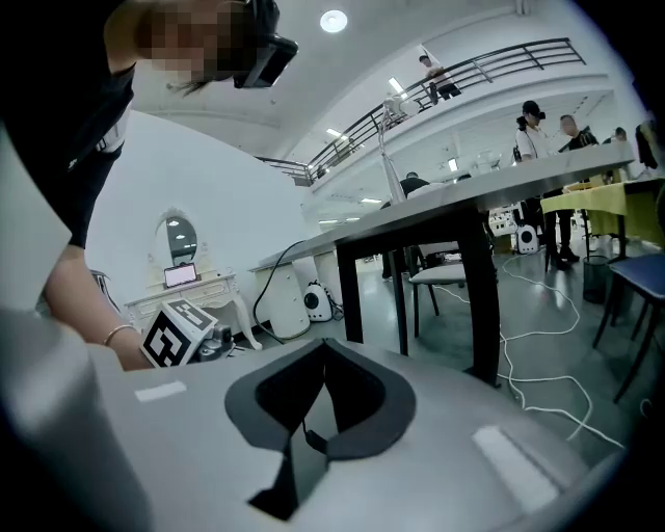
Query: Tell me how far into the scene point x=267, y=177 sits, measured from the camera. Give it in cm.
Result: The depth is 204.7 centimeters.
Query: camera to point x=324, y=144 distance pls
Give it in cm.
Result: 595.7 centimeters from the camera.
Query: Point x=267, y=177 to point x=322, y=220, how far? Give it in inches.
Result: roughly 204.2 inches
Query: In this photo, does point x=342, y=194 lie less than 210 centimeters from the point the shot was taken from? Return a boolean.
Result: false
